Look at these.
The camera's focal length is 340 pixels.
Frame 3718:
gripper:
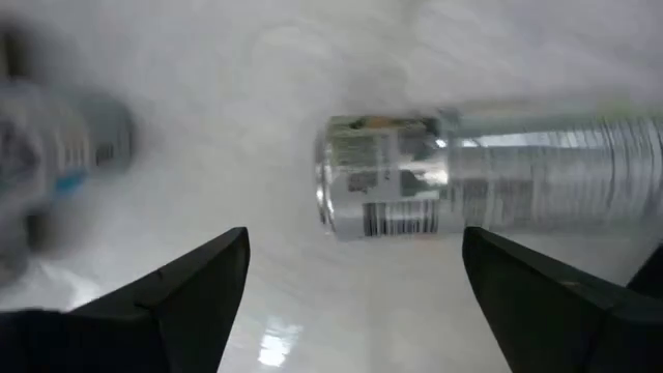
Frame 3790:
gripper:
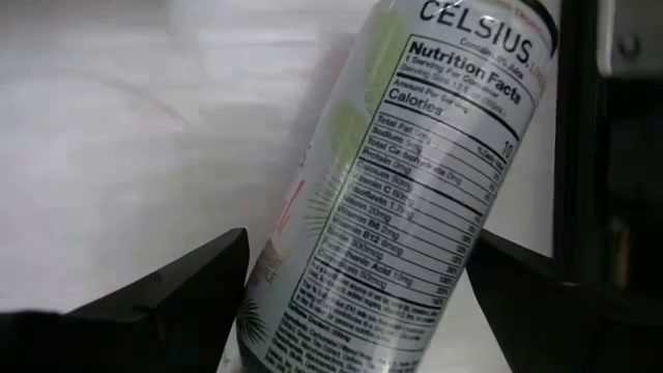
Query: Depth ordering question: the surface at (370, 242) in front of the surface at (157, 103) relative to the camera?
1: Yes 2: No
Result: 1
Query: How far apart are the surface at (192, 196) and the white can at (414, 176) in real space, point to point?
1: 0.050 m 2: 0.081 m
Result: 2
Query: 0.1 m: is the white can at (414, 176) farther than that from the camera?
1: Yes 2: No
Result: 2
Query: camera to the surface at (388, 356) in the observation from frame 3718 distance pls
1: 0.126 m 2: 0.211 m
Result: 2
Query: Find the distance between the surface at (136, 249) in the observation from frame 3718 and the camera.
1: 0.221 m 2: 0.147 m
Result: 1
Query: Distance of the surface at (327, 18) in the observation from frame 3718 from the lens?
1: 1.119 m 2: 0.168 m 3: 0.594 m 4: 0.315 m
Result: 2
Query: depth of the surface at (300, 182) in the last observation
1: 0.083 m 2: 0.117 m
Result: 1
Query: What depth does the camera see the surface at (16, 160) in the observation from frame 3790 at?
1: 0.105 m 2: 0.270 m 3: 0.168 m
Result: 1
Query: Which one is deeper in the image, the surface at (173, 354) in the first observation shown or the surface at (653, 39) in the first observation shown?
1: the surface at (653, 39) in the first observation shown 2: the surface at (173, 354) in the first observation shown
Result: 1
